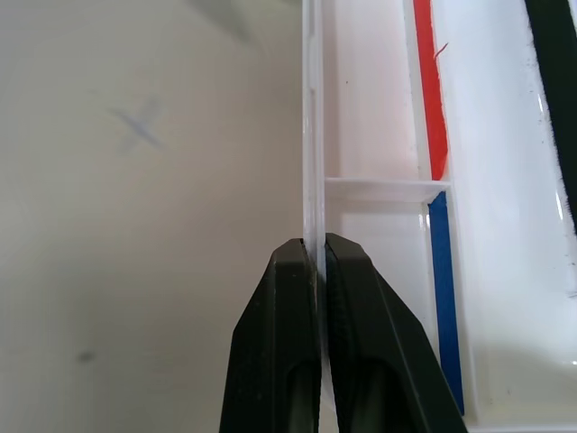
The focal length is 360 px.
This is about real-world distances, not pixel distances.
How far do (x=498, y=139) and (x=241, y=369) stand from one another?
0.12 metres

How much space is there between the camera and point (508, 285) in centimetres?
11.1

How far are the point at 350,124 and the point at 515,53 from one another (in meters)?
0.07

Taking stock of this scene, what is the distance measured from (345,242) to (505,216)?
0.215 ft

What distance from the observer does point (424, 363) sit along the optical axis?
6.0cm

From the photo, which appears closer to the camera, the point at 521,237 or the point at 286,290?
the point at 286,290

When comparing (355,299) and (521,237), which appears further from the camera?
(521,237)

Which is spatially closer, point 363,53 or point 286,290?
point 286,290

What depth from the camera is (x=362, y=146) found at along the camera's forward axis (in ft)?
0.42

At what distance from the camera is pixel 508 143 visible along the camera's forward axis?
121 millimetres

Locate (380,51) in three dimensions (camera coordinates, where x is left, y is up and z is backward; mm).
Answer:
(-38, 64, -138)

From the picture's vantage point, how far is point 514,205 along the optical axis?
11.7cm

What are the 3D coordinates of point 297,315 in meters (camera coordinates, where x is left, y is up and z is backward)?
(-0.003, -0.018, -0.065)

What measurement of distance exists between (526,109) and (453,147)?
0.03m

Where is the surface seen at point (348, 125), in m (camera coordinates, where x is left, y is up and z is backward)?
(-0.024, 0.033, -0.129)

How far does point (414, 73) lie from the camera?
13.5cm

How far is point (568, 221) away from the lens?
4.49 inches

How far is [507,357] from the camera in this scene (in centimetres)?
10.5

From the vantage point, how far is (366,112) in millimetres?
131

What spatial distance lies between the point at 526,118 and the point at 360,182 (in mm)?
63
